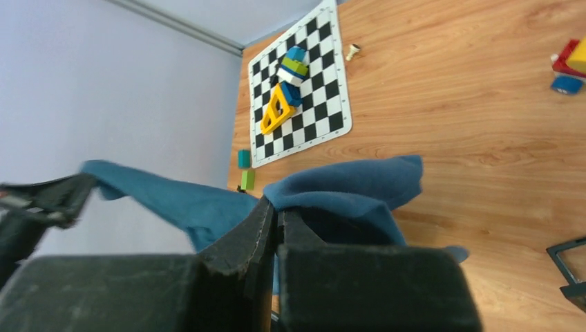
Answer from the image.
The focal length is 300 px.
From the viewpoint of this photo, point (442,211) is 44cm away.
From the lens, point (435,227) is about 45cm away.
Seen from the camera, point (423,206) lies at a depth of 46cm.
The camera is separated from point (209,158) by 92cm.
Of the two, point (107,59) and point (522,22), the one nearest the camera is point (522,22).
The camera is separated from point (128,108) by 77cm.
